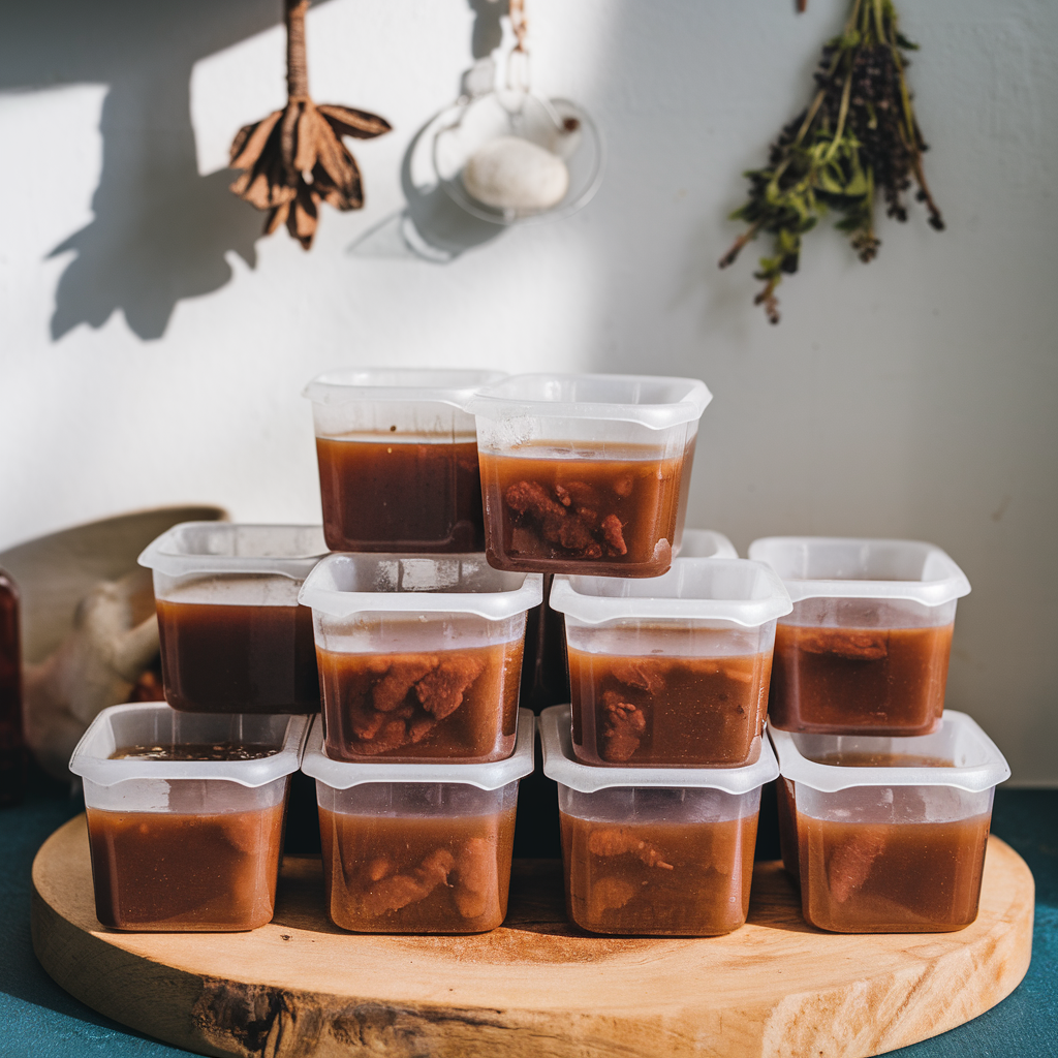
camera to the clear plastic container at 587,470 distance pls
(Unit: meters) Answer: Approx. 0.684 m.
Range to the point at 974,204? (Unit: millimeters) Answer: Approx. 862 mm.
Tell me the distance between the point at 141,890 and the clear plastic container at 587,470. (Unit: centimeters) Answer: Approx. 27.4 cm.
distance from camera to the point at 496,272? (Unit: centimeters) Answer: Approx. 87.2 cm.
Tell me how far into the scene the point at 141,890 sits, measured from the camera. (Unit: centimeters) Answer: Approx. 69.6 cm.
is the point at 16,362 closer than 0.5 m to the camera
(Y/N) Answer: N.
